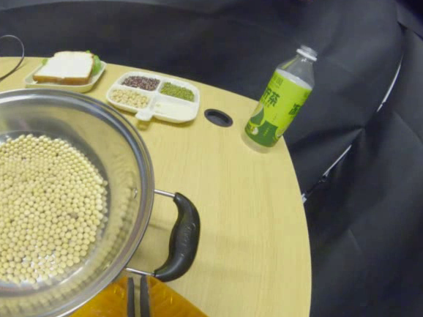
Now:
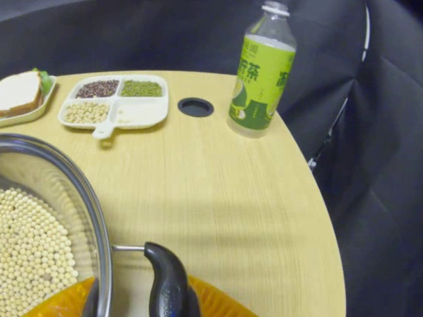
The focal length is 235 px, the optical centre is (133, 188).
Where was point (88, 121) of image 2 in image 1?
[131, 105]
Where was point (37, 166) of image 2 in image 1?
[93, 123]
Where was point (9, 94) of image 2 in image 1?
[64, 66]
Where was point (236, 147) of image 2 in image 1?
[244, 156]
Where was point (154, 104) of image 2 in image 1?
[186, 106]
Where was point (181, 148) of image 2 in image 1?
[201, 145]
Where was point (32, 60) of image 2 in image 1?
[83, 44]
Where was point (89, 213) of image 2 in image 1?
[142, 160]
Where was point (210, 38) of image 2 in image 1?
[242, 64]
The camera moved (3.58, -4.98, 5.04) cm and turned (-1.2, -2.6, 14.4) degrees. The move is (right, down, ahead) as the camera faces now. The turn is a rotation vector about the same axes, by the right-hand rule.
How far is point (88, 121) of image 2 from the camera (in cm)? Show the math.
Match in image 1: (131, 105)
Lens distortion: too large to triangulate
Depth by eye: about 31.2 cm
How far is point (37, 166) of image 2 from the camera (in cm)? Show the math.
Match in image 1: (93, 123)
Lens distortion: too large to triangulate
Depth by eye: about 19.1 cm
